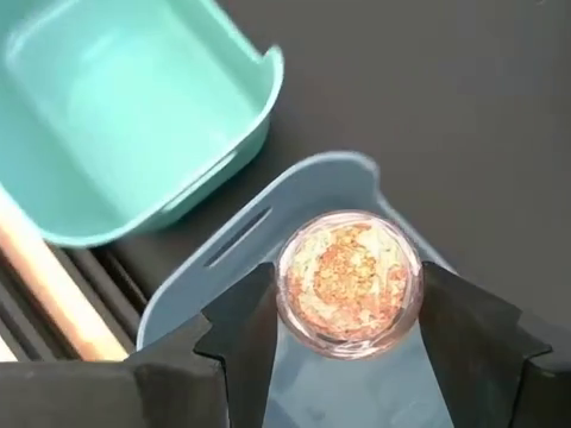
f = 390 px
Along the viewing direction, how far away is the surface at column 137, row 39, in mm? -> 278mm
Could you estimate how far the surface at column 187, row 228 is from the camera, in mm? -> 262mm
How far is the surface at column 300, row 246 from where the picture was taken, in mm? -> 101mm
